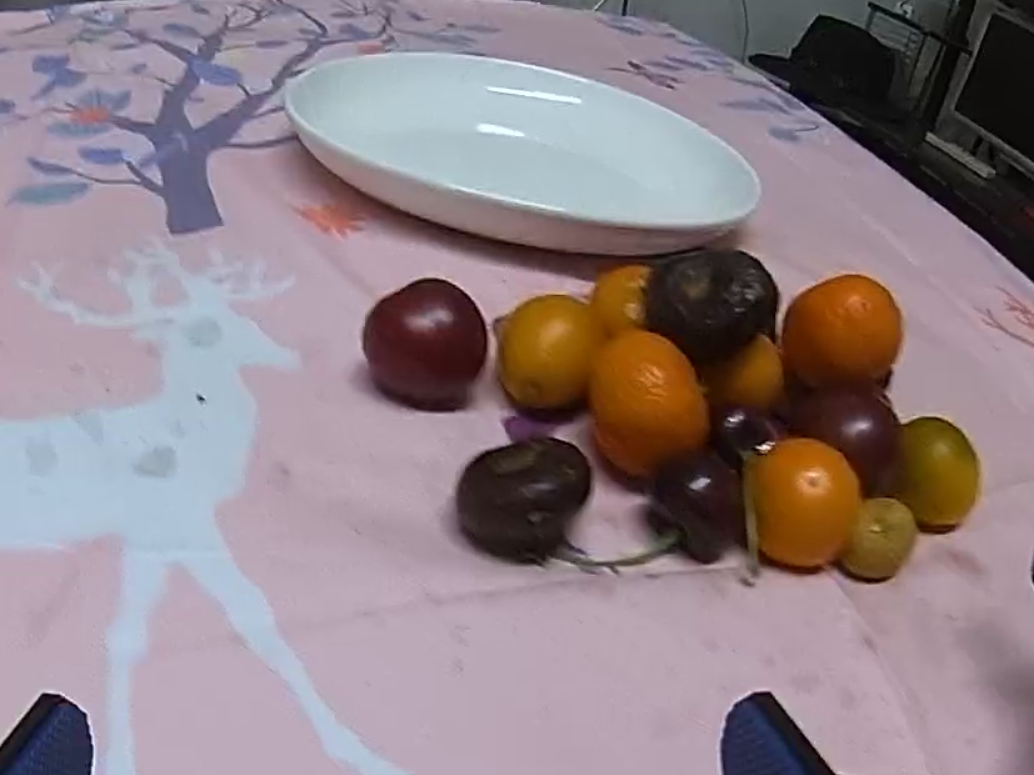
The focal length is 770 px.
Operator: camera frame: the location of the dark purple-brown fruit seen at (425, 340) relative to the large white plate seen at (488, 148), as left/right, up/down, forward/back distances?
Robot: 0.041 m to the left, 0.147 m down and 0.173 m back.
Operator: Would the dark purple-brown fruit seen at (425, 340) be too wide for fingers opened to 0.06 m? (Y/N)
Robot: N.
